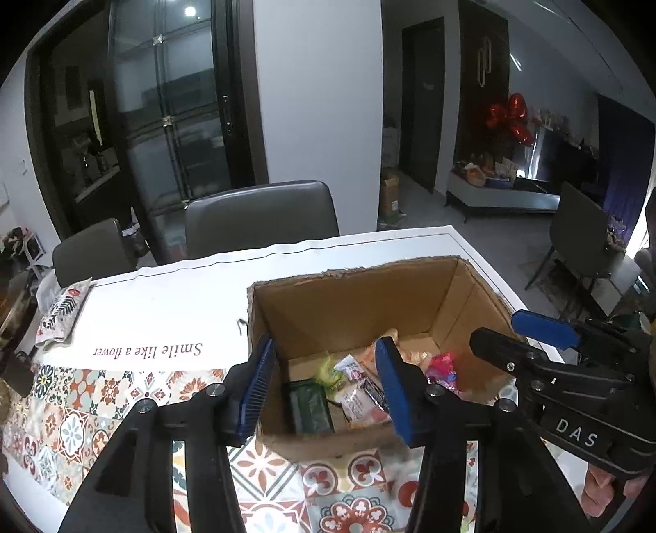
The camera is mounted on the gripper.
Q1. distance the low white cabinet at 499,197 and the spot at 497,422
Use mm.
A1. 2548

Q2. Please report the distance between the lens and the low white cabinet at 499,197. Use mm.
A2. 1867

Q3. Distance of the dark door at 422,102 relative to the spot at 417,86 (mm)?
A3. 247

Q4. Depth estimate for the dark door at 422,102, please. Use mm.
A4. 2250

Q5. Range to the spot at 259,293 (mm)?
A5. 235

